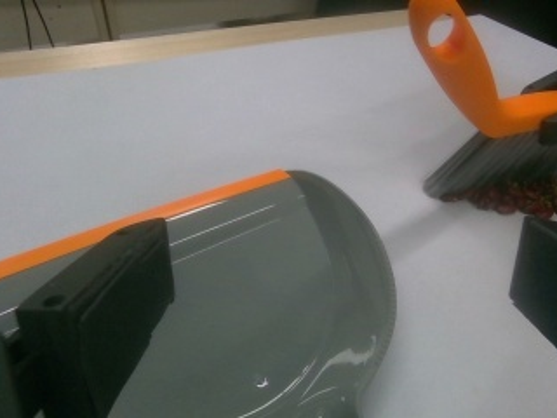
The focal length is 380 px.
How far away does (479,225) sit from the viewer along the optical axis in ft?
0.803

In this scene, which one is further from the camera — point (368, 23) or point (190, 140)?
point (368, 23)

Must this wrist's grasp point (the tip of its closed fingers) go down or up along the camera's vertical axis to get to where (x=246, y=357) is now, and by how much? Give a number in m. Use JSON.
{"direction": "down", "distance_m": 0.058}

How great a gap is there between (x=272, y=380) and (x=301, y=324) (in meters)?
0.030

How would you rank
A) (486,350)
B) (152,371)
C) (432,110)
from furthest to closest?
(432,110) > (486,350) > (152,371)

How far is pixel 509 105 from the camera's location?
216 millimetres

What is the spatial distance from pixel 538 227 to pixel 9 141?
0.977 feet

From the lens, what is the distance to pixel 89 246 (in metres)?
0.197

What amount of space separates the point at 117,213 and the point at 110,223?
1.0 centimetres

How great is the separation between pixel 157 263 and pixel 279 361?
106mm

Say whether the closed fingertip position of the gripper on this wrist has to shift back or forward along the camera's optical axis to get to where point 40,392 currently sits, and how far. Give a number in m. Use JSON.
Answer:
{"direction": "back", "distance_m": 0.056}

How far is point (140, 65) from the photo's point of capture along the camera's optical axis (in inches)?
13.81

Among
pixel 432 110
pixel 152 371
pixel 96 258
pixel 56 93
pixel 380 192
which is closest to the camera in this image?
pixel 96 258

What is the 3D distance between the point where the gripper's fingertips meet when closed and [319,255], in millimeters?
102

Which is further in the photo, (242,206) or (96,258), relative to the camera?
(242,206)

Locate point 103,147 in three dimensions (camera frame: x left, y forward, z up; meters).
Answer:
(0.118, 0.265, 0.042)

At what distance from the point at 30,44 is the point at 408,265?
134.6 centimetres

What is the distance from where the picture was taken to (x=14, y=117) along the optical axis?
27.6 centimetres

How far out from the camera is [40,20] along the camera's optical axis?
113.8cm

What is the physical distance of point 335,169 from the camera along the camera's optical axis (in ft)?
0.891

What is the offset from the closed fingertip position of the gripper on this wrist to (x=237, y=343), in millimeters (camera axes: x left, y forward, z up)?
(36, 60, -54)

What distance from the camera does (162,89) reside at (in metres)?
0.325

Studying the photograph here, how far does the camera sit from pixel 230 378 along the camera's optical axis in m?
0.161

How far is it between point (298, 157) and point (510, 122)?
0.457 ft

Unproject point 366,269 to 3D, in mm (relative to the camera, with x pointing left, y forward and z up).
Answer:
(-49, 208, -33)

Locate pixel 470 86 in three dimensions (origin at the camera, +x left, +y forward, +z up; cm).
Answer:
(-10.4, 19.7, 6.7)

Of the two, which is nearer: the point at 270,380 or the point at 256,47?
the point at 270,380
